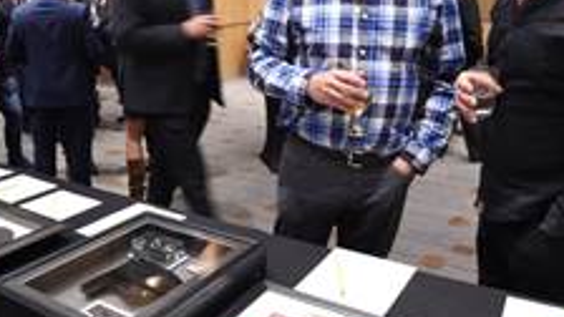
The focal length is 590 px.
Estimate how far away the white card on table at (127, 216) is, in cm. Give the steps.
Opposite edges: (76, 233), (181, 213)
Actual size ≈ 26.8 cm
Apparent size = √((181 - 76)² + (233 - 213)²) = 107 px
Depth = focal length × actual size / apparent size = 590 × 26.8 / 107 = 147.8 cm
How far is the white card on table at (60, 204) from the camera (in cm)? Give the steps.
Opposite edges: (19, 206), (101, 203)
Actual size ≈ 22.1 cm
Apparent size = √((101 - 19)² + (206 - 203)²) = 82 px
Depth = focal length × actual size / apparent size = 590 × 22.1 / 82 = 159.0 cm
